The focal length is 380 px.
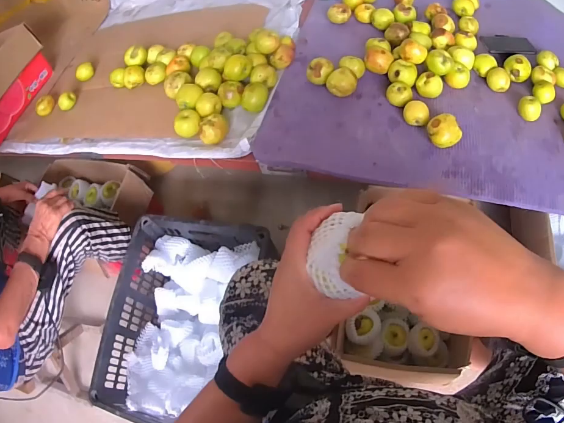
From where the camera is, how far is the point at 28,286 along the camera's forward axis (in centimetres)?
62.9

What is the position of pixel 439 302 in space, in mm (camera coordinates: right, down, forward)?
(85, 49, 186)

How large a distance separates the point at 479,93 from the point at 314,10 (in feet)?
1.801

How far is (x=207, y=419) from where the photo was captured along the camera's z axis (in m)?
0.328

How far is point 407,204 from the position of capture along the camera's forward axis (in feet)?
0.710

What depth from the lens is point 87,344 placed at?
1063 mm

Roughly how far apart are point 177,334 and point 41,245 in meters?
0.407

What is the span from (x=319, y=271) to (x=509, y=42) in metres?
0.907

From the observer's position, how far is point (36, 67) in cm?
110.5

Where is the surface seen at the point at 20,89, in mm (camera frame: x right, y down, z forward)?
(-939, -439, 1045)

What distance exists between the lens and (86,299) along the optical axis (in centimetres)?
115.7

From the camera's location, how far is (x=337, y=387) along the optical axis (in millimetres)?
515

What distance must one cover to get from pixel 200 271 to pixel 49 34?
53.48 inches

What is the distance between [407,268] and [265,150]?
599mm

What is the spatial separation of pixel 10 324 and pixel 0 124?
809 mm

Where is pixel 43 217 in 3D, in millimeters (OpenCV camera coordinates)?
(-529, 8, 708)

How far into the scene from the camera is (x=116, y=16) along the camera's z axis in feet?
4.298

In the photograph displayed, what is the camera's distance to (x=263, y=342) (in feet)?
1.090
